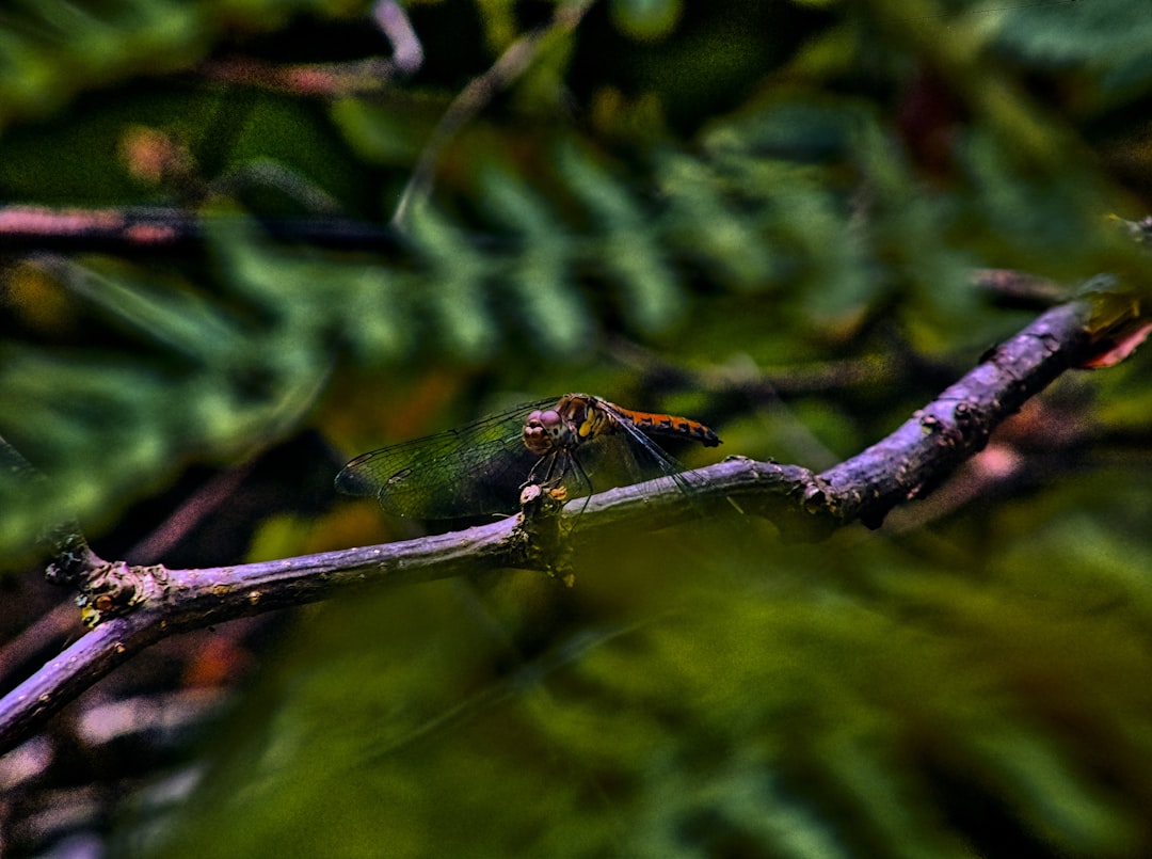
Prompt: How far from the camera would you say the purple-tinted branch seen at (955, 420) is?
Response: 0.192 meters

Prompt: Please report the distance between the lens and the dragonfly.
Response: 0.206 meters

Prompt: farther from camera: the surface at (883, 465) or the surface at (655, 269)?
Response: the surface at (655, 269)

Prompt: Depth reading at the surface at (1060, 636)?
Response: 0.174 meters

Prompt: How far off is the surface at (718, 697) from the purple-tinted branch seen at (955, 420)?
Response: 0.047 meters

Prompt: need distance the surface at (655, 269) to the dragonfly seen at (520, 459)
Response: 0.068 meters

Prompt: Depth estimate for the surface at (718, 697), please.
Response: 0.178 meters

